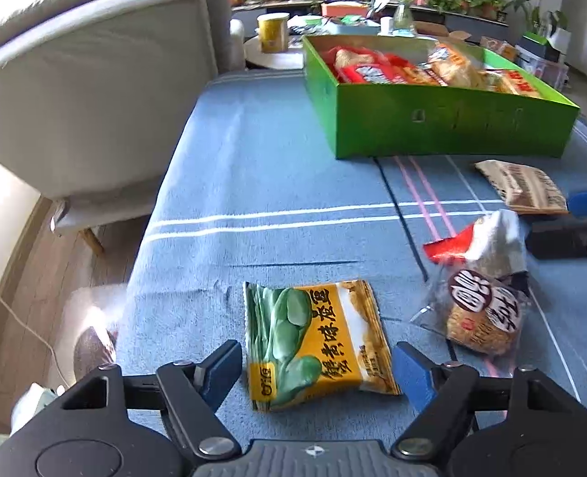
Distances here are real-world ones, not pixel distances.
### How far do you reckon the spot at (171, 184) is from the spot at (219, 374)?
The spot at (171, 184) and the spot at (219, 374) are 20.4 centimeters apart.

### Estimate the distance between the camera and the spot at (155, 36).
The spot at (155, 36) has a depth from the camera of 41.7 centimeters.

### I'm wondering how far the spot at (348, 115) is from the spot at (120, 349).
The real-world distance between the spot at (120, 349) and the spot at (348, 115) is approximately 23.6 centimeters.

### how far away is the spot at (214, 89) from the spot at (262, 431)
The estimated distance from the spot at (214, 89) to the spot at (262, 431) is 42.5 centimeters.

